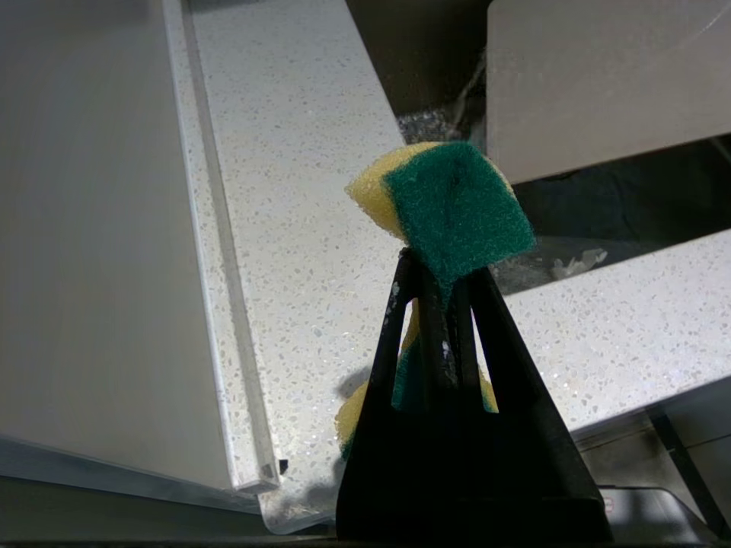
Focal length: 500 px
The depth of the point at x=468, y=91 is 71.8 cm.
Seen from the camera, the point at x=668, y=166 lies at a depth of 67.4 cm.
The segment joining the point at x=631, y=193 and the point at x=468, y=91 has a length of 27.3 cm.
Comparing how far the point at x=676, y=176 and the point at x=376, y=301 are from the camera, the nearer is the point at x=376, y=301.
Of the point at x=630, y=476 and the point at x=710, y=160, the one nearer the lens is the point at x=710, y=160.
Relative to the camera, the point at x=631, y=193 sits at a depth of 65.8 cm.
The distance from the point at x=676, y=176 to the point at x=710, y=160 is 6.1 cm.
